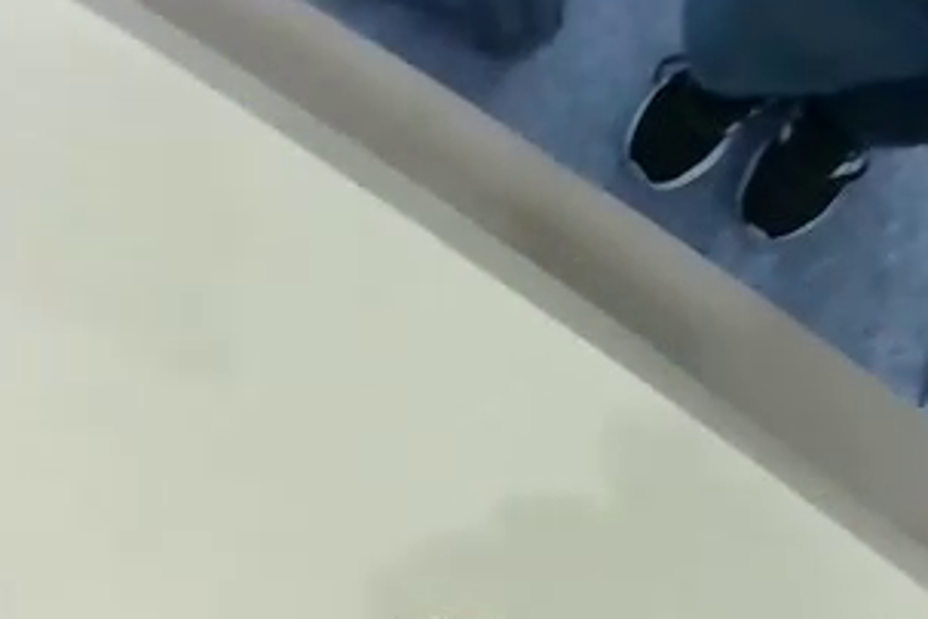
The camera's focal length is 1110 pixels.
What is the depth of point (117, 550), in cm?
24.0
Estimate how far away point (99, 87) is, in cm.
22.2
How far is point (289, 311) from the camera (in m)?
0.227
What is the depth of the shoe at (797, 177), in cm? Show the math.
Physical size ~ 9.5 cm
Edge pixels: (767, 147), (828, 208)
Size in pixels = sqrt((828 - 767)**2 + (208 - 147)**2) = 86 px
Distance from the camera = focal length * physical size / size in pixels = 1110 * 9.5 / 86 = 122.6 cm
